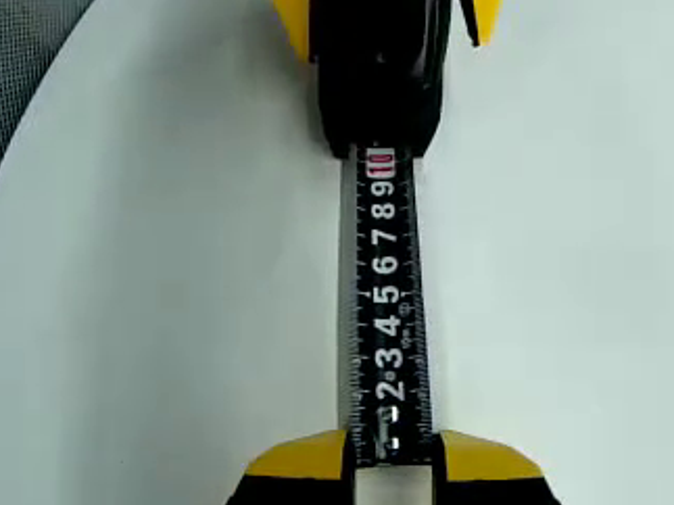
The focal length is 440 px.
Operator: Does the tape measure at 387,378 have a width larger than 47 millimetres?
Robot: no
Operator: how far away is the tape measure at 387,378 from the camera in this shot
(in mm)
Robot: 123 millimetres
